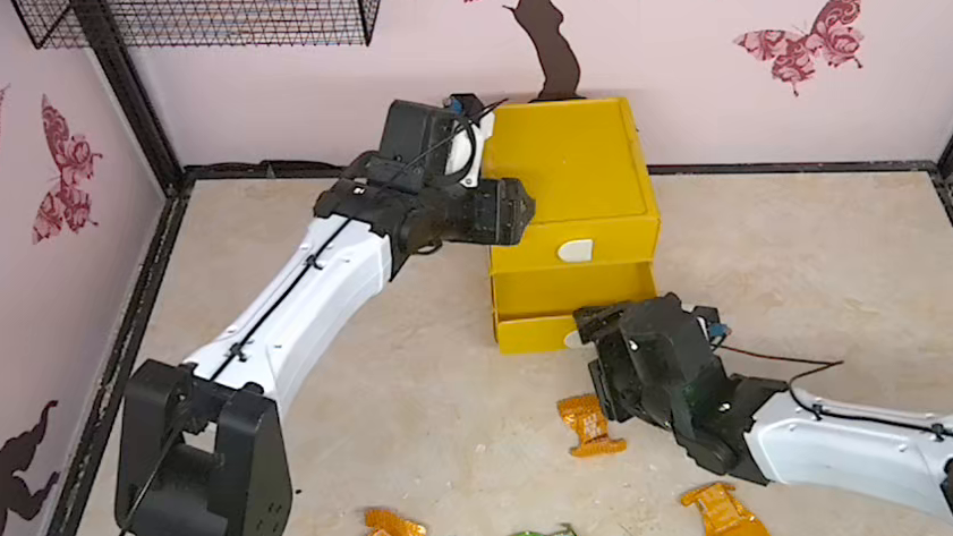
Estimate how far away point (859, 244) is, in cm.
115.2
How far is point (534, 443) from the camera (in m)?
0.96
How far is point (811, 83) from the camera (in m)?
1.17
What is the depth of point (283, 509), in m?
0.54
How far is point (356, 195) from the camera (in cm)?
66.0
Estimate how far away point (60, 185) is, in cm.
99.7
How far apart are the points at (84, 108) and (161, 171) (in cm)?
17.2
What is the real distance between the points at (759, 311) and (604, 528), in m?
0.36
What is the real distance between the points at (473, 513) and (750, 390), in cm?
37.6
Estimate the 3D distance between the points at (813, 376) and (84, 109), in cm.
94.0
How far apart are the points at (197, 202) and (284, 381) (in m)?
0.76
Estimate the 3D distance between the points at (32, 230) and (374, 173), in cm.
50.1
